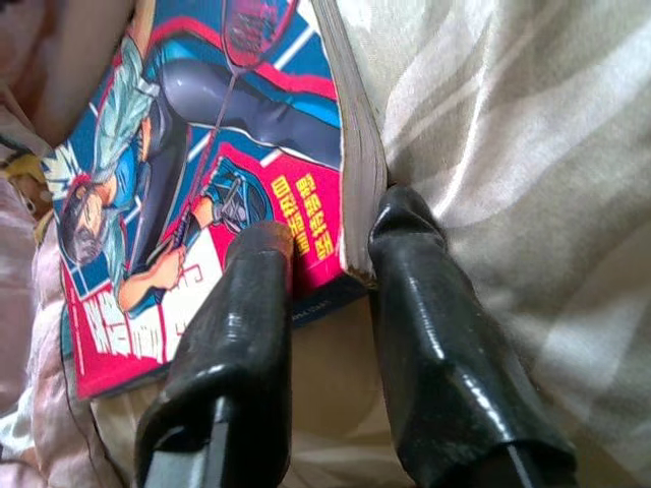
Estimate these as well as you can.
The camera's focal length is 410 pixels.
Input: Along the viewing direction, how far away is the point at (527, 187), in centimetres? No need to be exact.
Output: The point at (527, 187) lies at roughly 8 centimetres from the camera.
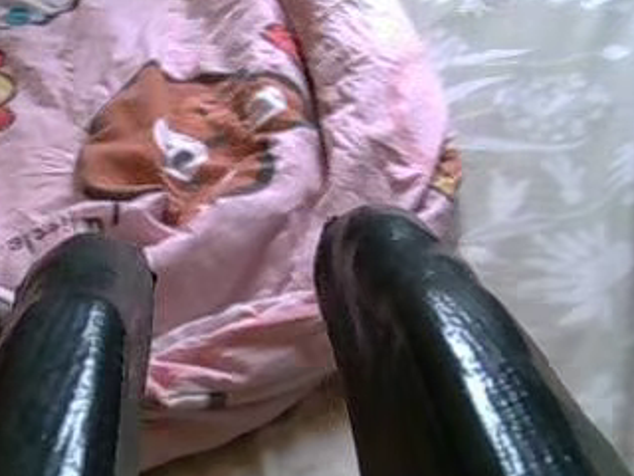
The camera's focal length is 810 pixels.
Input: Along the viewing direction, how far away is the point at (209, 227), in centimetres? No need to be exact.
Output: The point at (209, 227) lies at roughly 48 centimetres from the camera.
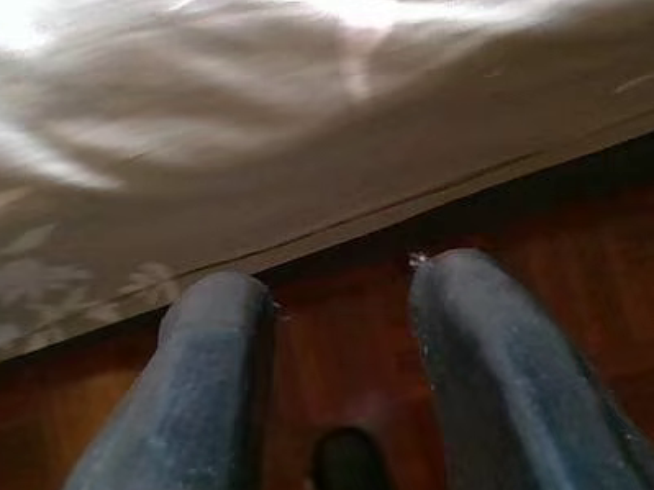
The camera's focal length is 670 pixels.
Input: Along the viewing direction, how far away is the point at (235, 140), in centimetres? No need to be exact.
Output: The point at (235, 140) lies at roughly 34 centimetres from the camera.
